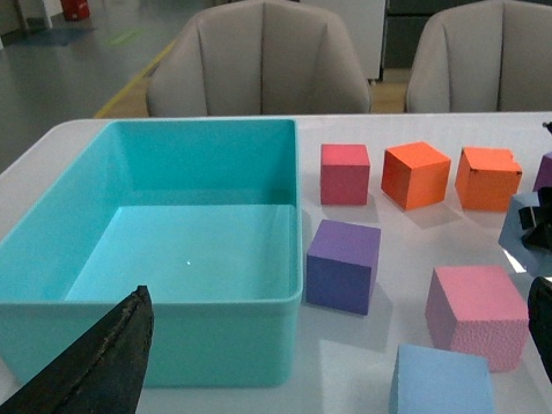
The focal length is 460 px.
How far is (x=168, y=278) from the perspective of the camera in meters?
0.49

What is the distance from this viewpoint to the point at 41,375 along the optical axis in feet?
0.25

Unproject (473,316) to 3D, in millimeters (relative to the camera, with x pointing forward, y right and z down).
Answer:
(345, 148, 82)

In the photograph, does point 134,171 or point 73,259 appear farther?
point 134,171

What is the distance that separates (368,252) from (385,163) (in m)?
0.21

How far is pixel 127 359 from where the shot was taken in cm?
8.9

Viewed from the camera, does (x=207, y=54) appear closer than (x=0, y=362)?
No

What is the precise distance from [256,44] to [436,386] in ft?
2.90

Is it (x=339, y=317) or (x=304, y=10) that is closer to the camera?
(x=339, y=317)

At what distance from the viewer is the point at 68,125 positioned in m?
0.84

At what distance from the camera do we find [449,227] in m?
0.55

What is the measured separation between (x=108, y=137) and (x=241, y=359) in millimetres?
348

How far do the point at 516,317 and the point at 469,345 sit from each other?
41 millimetres

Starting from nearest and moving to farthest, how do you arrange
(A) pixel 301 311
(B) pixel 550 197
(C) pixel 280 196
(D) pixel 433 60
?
(B) pixel 550 197 → (A) pixel 301 311 → (C) pixel 280 196 → (D) pixel 433 60

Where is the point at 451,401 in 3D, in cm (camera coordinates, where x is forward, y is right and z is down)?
(28.8, 10.9, 12.1)

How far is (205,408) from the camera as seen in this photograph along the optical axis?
1.186 ft

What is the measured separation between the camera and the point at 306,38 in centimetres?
99.6

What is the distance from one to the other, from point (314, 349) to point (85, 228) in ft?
0.92

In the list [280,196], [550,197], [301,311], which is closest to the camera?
[550,197]

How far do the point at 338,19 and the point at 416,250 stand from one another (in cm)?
66.8

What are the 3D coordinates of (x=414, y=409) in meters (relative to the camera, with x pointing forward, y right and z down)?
(0.284, 0.085, 0.124)

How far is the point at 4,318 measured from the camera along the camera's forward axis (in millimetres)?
320

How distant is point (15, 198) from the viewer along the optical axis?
634mm
